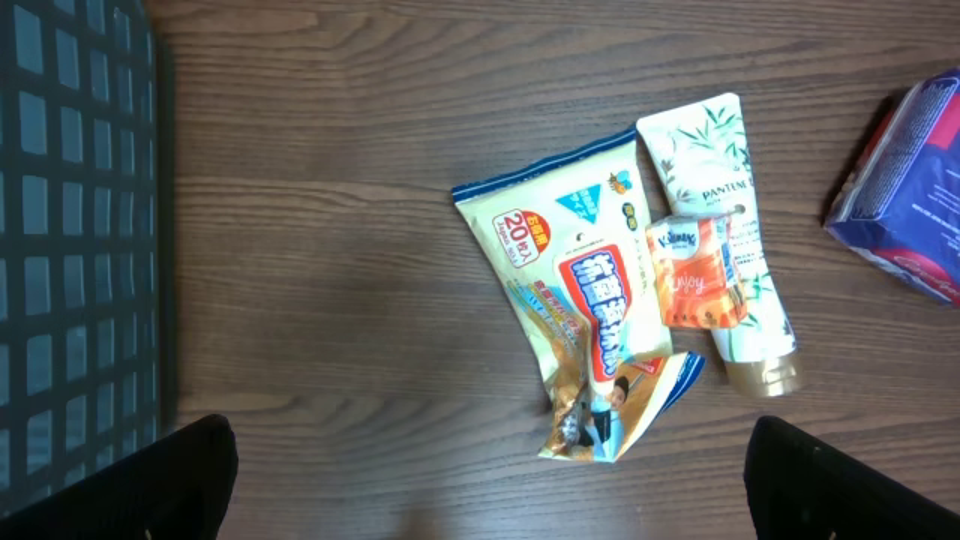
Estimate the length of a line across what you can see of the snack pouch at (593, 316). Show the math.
Actual span ≈ 19.8 cm
Endpoints: (542, 161), (634, 440)
Apparent span = √((634 - 542)² + (440 - 161)²) = 294 px
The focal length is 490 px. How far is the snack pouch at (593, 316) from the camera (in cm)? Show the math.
Depth = focal length × actual span / apparent span = 490 × 19.8 / 294 = 33.0 cm
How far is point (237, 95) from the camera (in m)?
0.354
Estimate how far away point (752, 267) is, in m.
0.323
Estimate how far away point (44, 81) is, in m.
0.222
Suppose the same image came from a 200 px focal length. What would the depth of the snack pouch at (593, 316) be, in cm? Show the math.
Depth = focal length × actual span / apparent span = 200 × 19.8 / 294 = 13.5 cm
